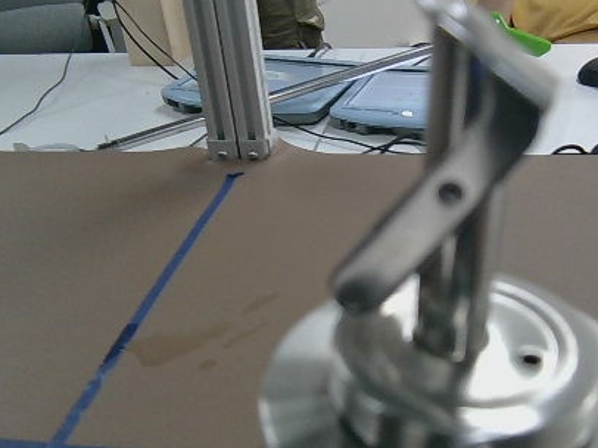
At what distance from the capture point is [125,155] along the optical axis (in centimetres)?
77.2

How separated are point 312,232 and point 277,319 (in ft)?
0.384

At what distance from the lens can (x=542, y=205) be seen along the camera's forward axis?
0.584m

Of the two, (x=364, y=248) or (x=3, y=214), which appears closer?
(x=364, y=248)

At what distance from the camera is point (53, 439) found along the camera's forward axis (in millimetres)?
416

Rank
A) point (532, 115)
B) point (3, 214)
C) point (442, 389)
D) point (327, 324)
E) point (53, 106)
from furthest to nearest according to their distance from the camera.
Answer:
point (53, 106)
point (3, 214)
point (327, 324)
point (442, 389)
point (532, 115)

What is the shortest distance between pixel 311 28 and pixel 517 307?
5.474ft

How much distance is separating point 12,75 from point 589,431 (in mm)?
1472

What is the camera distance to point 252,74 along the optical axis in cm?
66.3

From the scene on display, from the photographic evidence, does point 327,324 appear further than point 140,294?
No

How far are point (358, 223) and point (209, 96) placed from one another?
20.5 centimetres

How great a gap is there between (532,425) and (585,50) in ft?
3.917

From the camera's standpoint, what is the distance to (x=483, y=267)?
0.503 feet

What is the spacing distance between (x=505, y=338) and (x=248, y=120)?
1.787ft

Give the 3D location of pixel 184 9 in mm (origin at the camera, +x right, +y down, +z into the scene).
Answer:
(-103, -196, 643)

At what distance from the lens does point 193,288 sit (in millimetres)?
537

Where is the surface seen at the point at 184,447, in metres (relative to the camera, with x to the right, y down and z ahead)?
(-0.066, 0.129, 0.398)

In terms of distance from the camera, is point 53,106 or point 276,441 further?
point 53,106

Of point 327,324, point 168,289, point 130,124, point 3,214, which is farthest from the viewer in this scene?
point 130,124

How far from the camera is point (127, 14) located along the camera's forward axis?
1.360m

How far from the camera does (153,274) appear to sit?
1.835 feet

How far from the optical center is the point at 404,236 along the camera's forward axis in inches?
5.47

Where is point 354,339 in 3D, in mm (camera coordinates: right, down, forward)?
(14, 30, 174)
